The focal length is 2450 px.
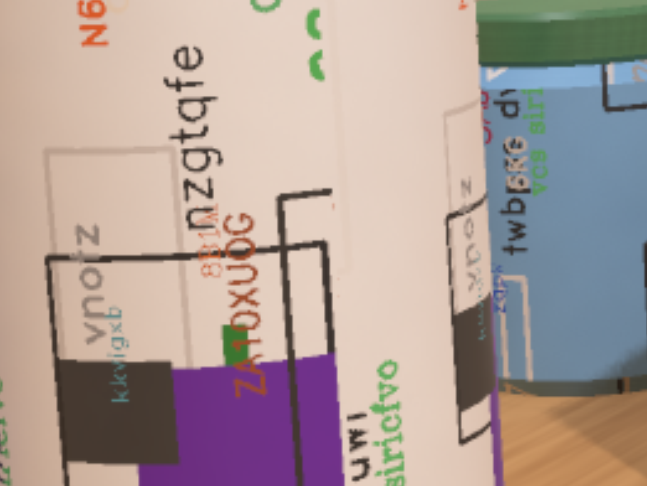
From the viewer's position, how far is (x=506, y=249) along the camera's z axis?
66.9 cm

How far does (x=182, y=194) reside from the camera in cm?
31.8

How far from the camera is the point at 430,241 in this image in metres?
0.332

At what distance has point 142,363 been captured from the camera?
0.323m

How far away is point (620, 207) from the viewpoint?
66.0cm

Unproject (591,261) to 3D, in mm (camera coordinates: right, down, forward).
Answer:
(72, 5, 662)

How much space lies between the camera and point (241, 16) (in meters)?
0.315

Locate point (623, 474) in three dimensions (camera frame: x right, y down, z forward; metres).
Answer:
(0.073, 0.056, 0.594)

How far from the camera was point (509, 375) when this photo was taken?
0.677m

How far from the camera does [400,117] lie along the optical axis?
12.85 inches

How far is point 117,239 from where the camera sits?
32.1 cm
